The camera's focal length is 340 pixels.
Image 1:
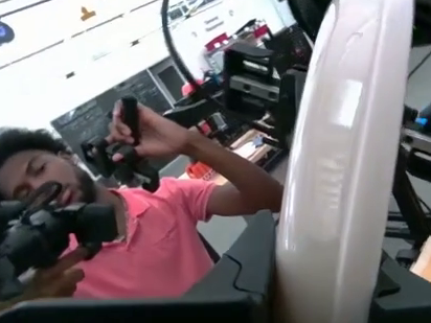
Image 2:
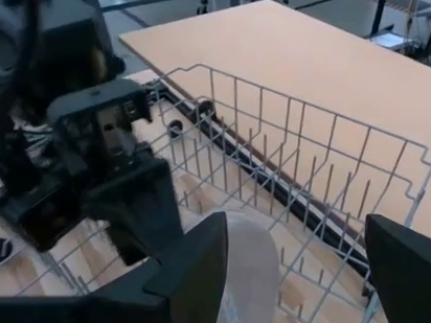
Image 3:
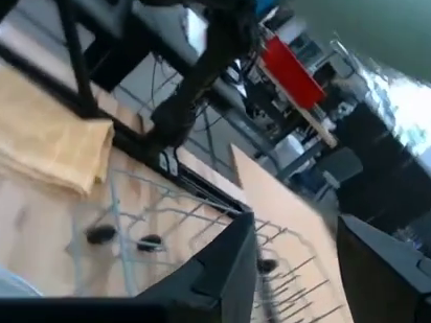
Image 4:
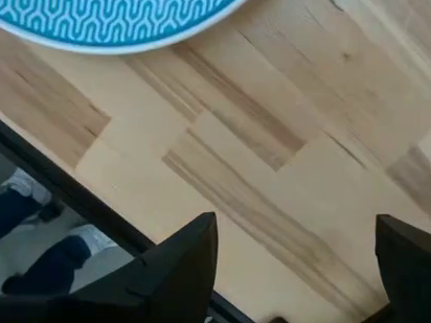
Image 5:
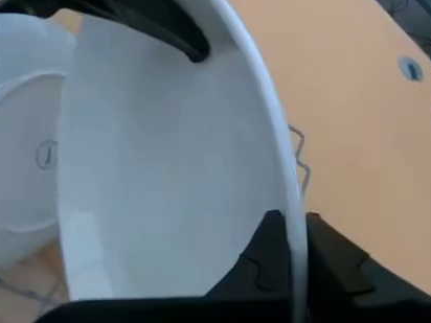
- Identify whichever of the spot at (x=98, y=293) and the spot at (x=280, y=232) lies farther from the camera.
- the spot at (x=98, y=293)
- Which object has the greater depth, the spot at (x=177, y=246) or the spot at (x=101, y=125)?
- the spot at (x=101, y=125)
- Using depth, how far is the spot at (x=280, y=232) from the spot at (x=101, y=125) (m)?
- 0.14 meters
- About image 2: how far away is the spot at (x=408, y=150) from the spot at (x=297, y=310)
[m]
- 0.49 meters
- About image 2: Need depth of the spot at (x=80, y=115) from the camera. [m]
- 0.21 meters
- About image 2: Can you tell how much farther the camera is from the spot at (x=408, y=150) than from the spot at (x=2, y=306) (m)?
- 0.70 meters
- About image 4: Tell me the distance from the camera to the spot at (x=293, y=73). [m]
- 0.18 meters
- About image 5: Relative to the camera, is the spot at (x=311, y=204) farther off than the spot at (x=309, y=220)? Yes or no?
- yes
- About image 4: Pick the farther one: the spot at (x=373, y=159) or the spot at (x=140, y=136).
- the spot at (x=140, y=136)
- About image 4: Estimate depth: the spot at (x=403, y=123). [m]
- 0.17 meters
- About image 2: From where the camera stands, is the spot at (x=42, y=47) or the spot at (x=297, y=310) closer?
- the spot at (x=42, y=47)
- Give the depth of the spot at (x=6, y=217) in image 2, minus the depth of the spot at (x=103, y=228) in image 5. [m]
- 0.05 meters
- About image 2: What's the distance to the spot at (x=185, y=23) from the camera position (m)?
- 1.39 meters
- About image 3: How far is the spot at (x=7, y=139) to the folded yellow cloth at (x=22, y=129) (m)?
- 0.04 meters
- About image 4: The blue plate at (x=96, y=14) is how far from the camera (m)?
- 0.17 meters
